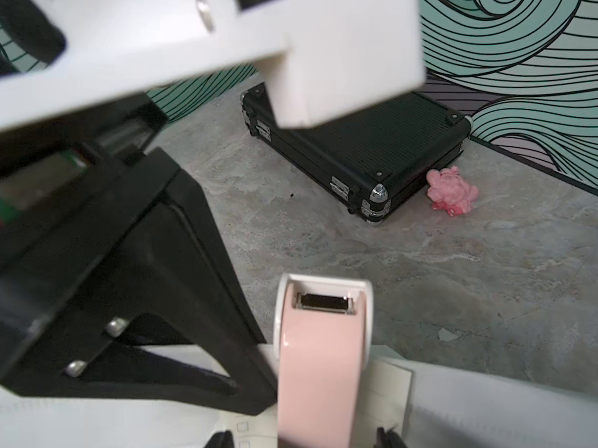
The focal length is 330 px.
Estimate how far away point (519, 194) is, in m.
0.477
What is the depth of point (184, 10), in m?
0.061
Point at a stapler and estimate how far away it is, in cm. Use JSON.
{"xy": [316, 395], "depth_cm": 10.5}
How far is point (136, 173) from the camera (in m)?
0.089
